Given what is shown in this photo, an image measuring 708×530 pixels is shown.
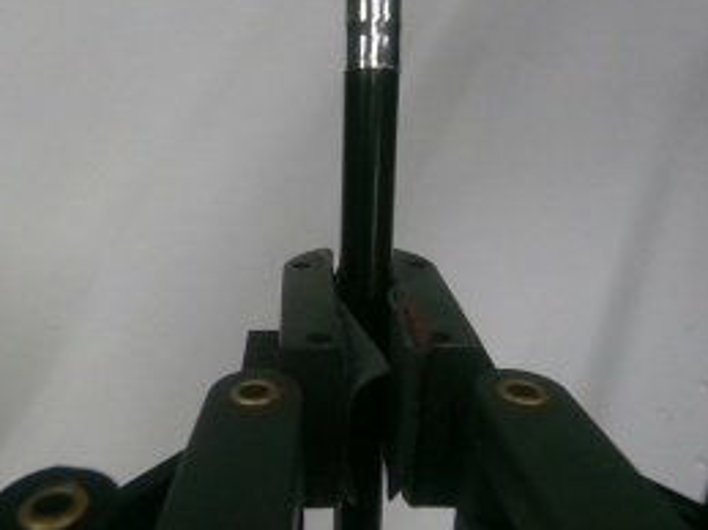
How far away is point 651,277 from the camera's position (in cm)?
19.7

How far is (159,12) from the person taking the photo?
10.95 inches

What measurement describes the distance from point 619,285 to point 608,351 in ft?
0.077

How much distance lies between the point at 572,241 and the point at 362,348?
14.3cm

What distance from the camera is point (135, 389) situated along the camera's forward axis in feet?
0.604

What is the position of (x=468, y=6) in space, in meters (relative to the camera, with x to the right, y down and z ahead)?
(0.049, -0.113, 0.265)

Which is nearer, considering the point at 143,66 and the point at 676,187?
the point at 676,187

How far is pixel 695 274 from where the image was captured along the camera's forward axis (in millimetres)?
197

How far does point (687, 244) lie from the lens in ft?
0.665

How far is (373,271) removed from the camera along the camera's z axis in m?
0.086

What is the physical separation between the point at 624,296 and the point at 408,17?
15.1 centimetres

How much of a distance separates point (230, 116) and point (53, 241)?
0.283 feet

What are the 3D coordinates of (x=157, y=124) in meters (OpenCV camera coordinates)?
(-0.082, -0.059, 0.241)

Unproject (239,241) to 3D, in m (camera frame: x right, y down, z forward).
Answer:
(-0.042, -0.008, 0.210)

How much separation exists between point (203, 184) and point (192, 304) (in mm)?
51

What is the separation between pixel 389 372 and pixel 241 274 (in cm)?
13.1

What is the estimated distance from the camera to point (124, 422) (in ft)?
0.586

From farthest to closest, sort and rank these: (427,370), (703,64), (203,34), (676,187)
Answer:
1. (203,34)
2. (703,64)
3. (676,187)
4. (427,370)

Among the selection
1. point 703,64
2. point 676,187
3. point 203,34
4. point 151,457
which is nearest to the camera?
point 151,457

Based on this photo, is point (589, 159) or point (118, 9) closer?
point (589, 159)

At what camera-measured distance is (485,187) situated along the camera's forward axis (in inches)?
8.57

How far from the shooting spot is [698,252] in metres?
0.201

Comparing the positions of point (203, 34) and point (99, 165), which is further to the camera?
point (203, 34)
